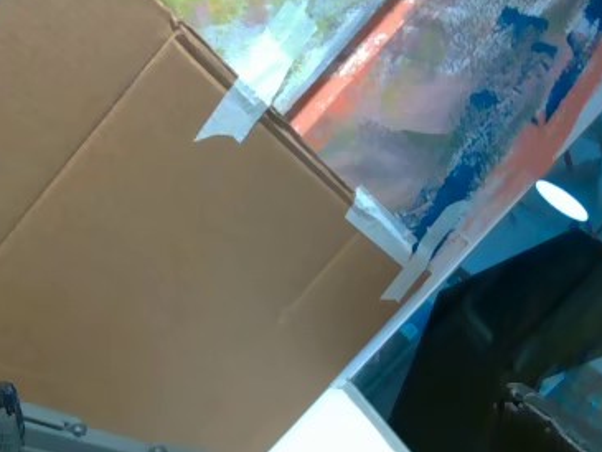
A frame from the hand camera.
### What depth would a depth sensor at the camera report for point (510, 221)?
about 1.025 meters

### What's the extra depth of point (479, 342) beyond point (248, 314)?
about 0.339 meters

### Of point (543, 319) and point (144, 335), which lies nearer to the camera?
point (144, 335)

### what is distance between point (144, 335) and point (543, 319)
about 0.794 meters

### Of point (391, 421) and point (223, 319), which is a longer way from the camera?
point (391, 421)

